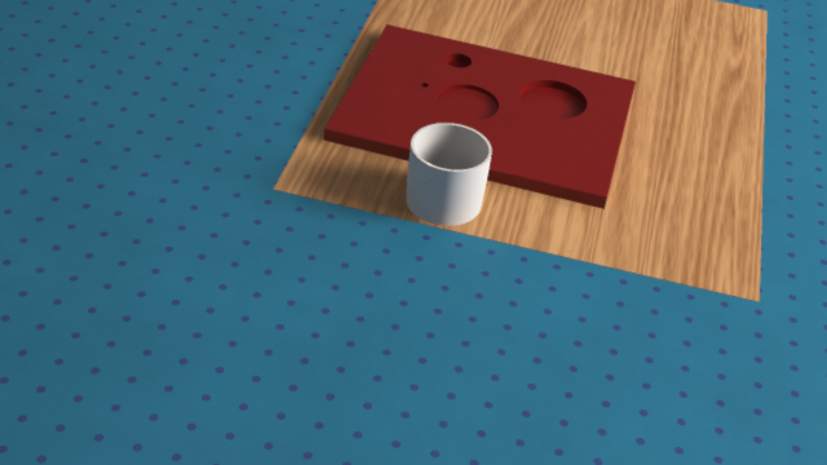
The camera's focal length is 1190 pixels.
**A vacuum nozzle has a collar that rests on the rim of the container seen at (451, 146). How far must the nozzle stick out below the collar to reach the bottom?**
About 39 millimetres.

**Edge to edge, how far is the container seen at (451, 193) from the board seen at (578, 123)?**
About 8 millimetres.

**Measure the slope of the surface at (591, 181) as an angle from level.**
About 0 deg.

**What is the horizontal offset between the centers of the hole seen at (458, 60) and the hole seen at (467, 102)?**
About 52 millimetres.

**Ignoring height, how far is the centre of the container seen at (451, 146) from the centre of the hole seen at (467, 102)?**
About 100 millimetres.

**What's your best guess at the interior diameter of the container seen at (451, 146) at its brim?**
About 46 millimetres.

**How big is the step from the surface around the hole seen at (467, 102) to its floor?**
About 3 millimetres.

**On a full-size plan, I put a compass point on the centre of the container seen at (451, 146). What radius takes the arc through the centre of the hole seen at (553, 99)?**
About 135 millimetres.

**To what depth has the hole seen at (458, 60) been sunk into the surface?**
About 7 millimetres.

